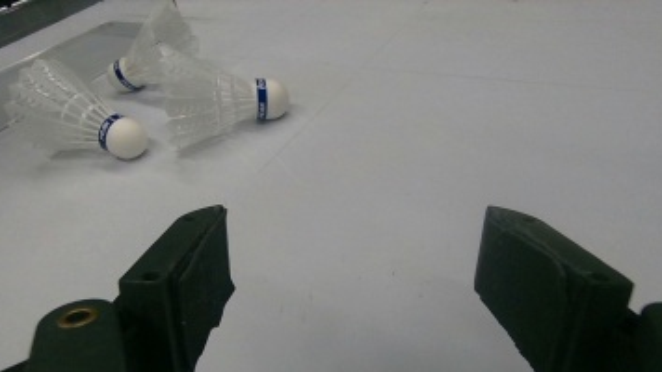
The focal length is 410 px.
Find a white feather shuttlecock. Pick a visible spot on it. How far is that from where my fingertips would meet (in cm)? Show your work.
Where the fingertips would meet: at (353, 246), depth ~ 11.2 cm
White feather shuttlecock: at (212, 99), depth ~ 24.3 cm
Forward = object depth - fingertip depth = 24.3 - 11.2 = 13.1 cm
Right of the fingertips ~ -7.4 cm
Down from the fingertips ~ -8.1 cm
Total distance = sqrt(forward**2 + right**2 + down**2) = sqrt(13.1**2 + (-7.4)**2 + (-8.1)**2) = 17.1 cm
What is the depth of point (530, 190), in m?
0.190
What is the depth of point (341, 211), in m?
0.199
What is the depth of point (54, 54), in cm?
45.2
